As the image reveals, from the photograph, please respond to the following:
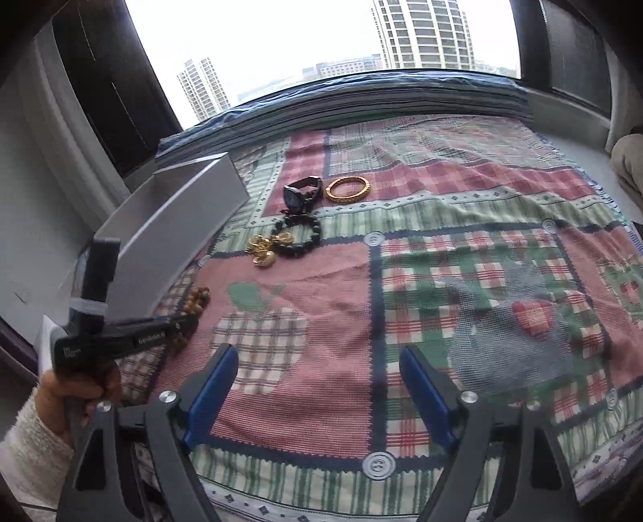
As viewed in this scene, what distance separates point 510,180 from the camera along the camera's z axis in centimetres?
26.9

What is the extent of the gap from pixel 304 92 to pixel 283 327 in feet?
1.989

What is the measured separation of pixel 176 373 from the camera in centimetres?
22.7

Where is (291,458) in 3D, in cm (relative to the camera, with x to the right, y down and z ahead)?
(-2.0, 14.0, 15.2)

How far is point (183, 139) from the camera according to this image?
63.9cm

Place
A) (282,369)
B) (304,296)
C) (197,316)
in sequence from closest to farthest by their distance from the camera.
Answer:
(282,369), (304,296), (197,316)

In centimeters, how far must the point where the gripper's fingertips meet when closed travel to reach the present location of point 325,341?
8.5

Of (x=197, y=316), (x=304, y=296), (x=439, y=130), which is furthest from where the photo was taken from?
(x=439, y=130)

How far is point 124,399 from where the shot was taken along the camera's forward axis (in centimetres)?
20.4

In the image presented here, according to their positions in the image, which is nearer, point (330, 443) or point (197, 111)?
point (330, 443)

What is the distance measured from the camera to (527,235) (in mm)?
211

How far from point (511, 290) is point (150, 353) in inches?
16.27

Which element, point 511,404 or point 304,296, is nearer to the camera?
point 511,404

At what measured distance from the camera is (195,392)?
0.247 ft

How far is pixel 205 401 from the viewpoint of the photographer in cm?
7.6

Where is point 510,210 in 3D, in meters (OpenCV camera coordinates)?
(0.250, -0.087, 0.239)

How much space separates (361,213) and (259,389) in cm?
24.0

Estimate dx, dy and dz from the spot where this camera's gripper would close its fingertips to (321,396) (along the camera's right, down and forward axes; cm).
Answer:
(0.2, 5.7, 4.9)

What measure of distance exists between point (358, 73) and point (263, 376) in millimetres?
773

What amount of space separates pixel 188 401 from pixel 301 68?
83.7cm

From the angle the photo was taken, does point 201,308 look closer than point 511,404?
No

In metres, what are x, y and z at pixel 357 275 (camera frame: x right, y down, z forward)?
(0.040, -0.002, 0.247)

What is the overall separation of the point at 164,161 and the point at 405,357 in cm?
91.1

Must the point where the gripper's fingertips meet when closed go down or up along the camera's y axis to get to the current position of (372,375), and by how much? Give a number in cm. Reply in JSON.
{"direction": "down", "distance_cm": 4.0}

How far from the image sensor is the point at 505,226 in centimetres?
22.9

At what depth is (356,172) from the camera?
383mm

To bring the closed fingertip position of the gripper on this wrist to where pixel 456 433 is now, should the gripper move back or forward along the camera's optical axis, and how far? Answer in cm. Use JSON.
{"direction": "back", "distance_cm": 7.1}
